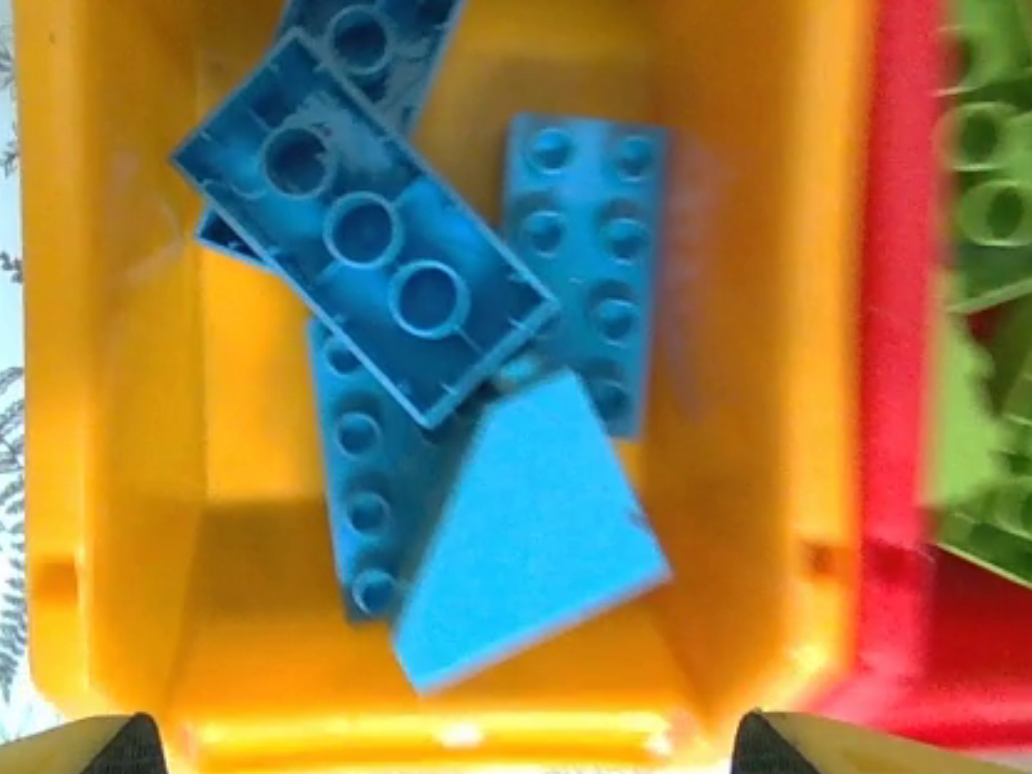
Does the blue brick at pixel (303,169) have a width above 69 millimeters? Answer in JSON. -> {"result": false}
The camera is staying still. Which way should the blue brick at pixel (303,169) move so it's centred from side to side in the photo? Answer in JSON. -> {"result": "right"}
